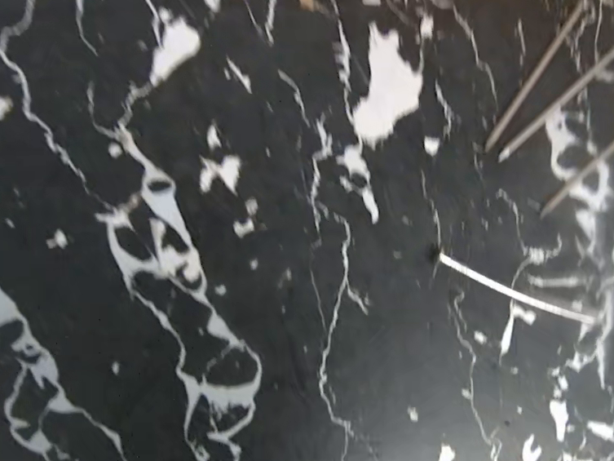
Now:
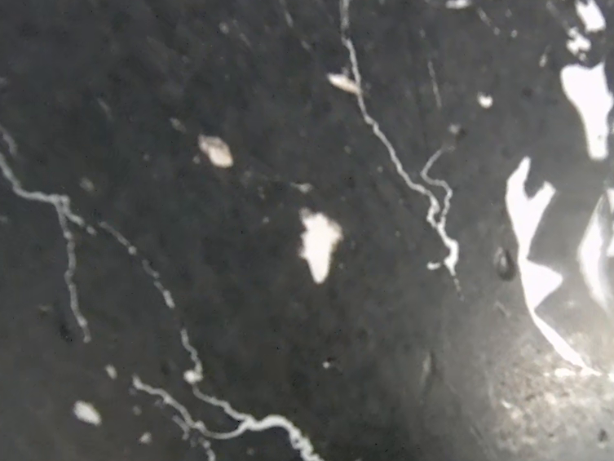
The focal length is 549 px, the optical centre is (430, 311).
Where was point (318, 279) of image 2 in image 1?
out of view
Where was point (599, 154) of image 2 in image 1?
[561, 439]
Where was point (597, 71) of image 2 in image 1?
[563, 404]
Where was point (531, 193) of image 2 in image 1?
[532, 450]
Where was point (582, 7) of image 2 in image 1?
[560, 379]
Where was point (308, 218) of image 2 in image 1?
[442, 447]
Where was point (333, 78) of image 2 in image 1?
[462, 392]
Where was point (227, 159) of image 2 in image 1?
[415, 417]
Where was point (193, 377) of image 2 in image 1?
out of view
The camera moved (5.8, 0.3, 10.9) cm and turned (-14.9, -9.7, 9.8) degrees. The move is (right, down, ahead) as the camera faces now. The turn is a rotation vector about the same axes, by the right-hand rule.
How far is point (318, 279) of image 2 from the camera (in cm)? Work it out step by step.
Same point in image 1: out of view, so can't triangulate
Estimated depth ≈ 8.4 cm
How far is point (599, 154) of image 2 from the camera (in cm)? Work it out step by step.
Same point in image 1: (561, 439)
Lens distortion: small, but non-square pixels can throw off triangulation
Estimated depth ≈ 8.6 cm
